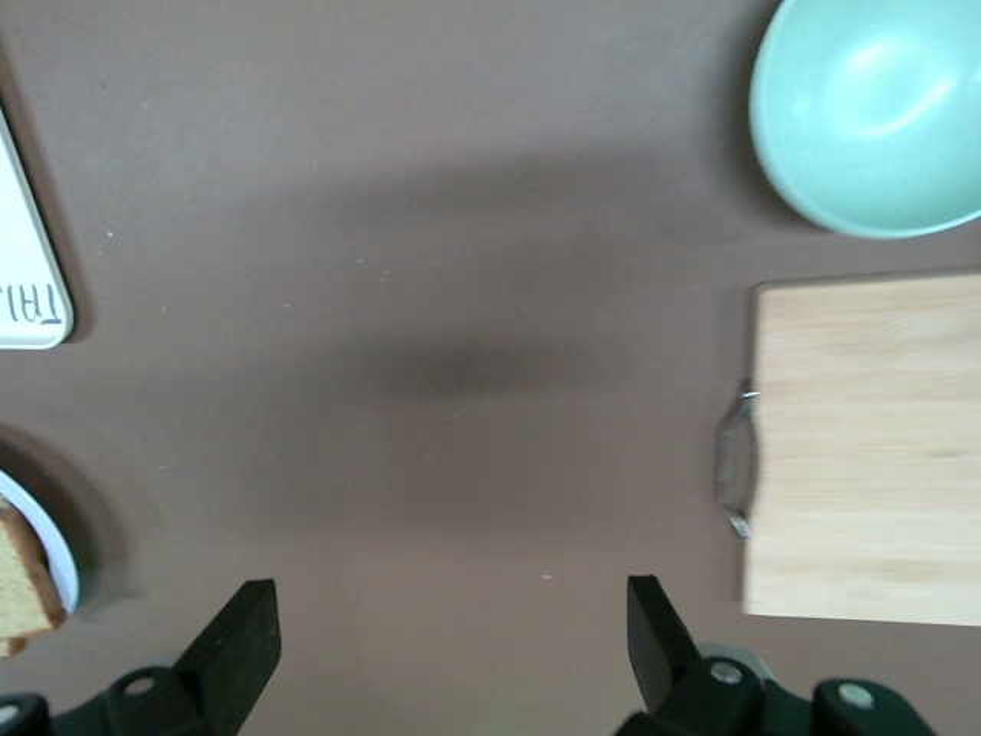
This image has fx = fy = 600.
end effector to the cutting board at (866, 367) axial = 17.6 centimetres.
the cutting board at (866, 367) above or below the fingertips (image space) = Above.
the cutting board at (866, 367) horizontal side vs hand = Right.
